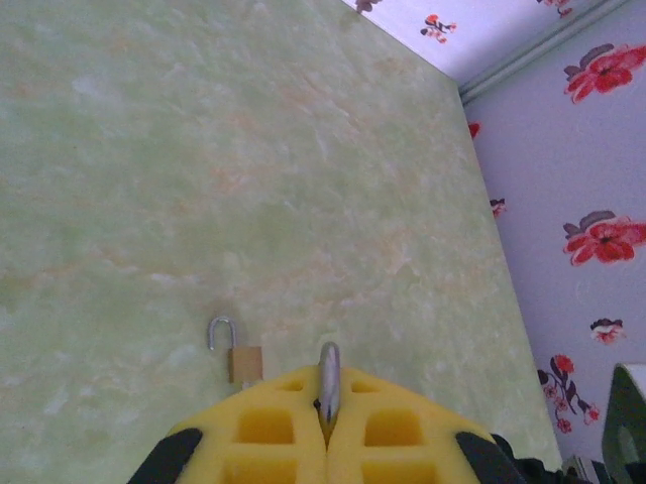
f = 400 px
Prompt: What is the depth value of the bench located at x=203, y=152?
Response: 33.4cm

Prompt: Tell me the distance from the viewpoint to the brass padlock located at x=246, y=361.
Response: 28.8cm

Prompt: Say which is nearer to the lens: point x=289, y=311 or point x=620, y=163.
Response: Point x=289, y=311

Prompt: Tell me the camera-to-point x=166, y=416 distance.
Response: 24.9cm

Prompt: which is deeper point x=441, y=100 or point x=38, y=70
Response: Point x=441, y=100

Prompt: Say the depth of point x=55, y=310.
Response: 22.9cm

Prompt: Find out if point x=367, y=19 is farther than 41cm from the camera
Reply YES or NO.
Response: YES

